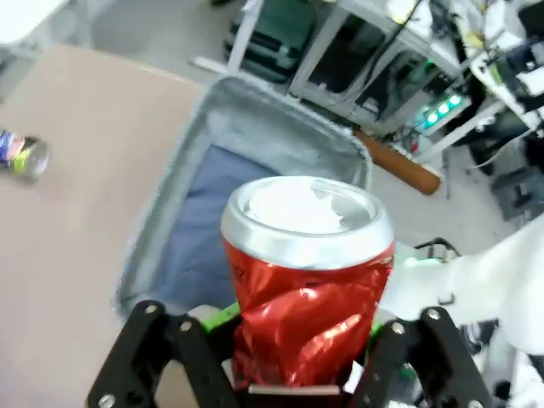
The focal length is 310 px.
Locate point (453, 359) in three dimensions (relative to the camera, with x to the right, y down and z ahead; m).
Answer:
(0.058, 0.046, 0.083)

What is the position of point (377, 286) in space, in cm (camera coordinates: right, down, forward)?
(3.4, 2.3, 10.1)

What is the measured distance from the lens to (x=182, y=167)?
0.308 metres

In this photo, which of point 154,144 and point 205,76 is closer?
point 154,144

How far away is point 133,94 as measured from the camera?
0.370 meters

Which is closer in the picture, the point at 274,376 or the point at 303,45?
the point at 274,376

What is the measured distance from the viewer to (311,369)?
0.094 metres

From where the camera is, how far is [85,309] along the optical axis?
0.252m

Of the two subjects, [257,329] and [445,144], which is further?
[445,144]

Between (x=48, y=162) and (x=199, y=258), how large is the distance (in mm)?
218

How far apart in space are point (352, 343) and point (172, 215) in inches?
10.11

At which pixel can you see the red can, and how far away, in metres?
(306,281), 0.093 metres

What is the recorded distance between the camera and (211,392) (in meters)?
0.074

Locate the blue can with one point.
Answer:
[25, 155]

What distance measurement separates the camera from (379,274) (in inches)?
3.93

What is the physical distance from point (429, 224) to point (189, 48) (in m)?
1.536

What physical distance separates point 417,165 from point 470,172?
2.170 feet

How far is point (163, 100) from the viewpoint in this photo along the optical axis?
386 millimetres

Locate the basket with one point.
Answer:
(289,137)

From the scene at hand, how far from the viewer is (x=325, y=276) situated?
0.302 ft
